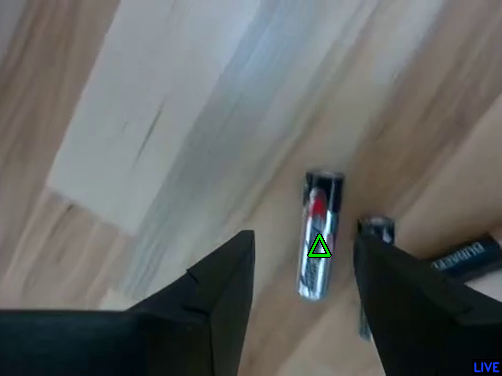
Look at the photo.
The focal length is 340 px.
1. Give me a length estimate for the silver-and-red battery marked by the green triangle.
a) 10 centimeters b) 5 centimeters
b)
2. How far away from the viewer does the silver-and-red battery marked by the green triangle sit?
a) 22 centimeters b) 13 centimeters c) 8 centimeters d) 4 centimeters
b)
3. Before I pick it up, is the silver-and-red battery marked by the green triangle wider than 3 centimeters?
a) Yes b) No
b)
